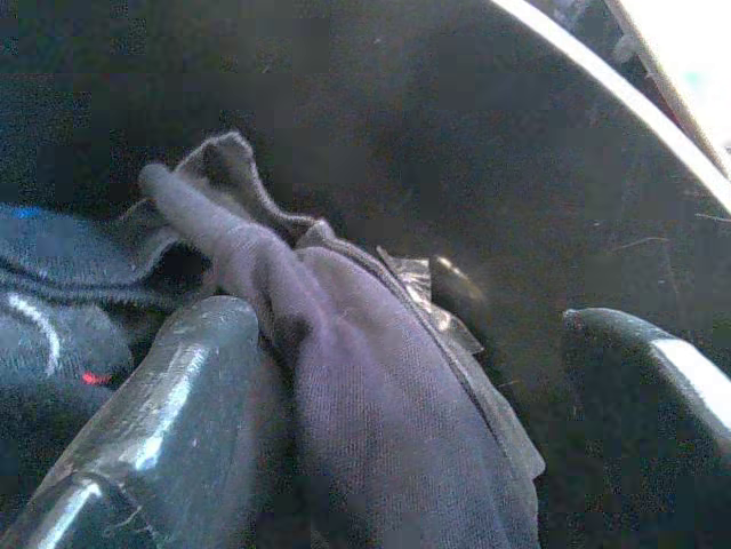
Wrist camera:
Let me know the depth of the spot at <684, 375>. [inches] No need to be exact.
It's about 3 in away.

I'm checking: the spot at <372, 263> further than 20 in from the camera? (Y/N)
N.

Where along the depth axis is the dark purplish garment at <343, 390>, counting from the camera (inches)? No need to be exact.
Roughly 5 in.

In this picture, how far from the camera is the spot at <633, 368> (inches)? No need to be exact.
It's 3 in away.

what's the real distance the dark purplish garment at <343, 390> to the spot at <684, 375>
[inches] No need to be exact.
About 3 in apart.

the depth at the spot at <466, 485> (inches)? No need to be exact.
That's 4 in.

